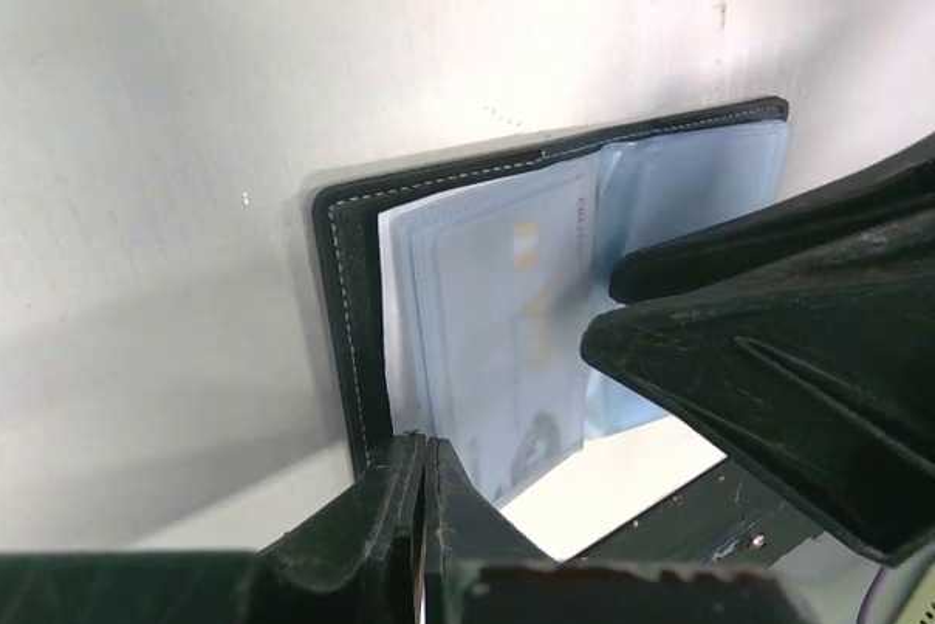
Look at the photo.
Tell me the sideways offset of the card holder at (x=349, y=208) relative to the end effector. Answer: I'd say 15 mm to the left.
